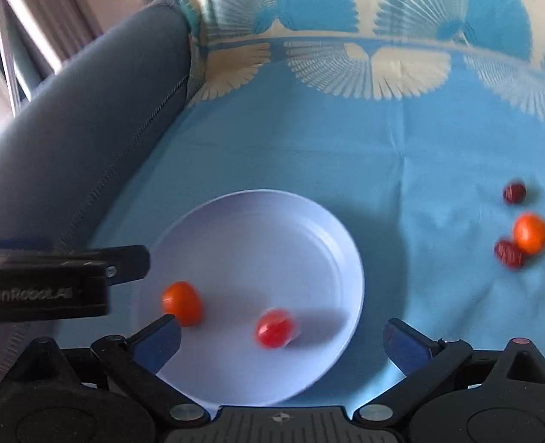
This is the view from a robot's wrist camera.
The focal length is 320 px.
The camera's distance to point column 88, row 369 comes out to 74 millimeters.
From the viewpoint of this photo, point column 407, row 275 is 231 millimeters away.
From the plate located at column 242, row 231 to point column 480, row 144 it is 274 millimeters.
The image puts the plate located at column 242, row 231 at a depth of 282 millimeters.
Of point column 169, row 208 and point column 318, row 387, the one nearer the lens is point column 318, row 387.
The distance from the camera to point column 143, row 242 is 301 millimeters.
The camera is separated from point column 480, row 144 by 296 millimeters.
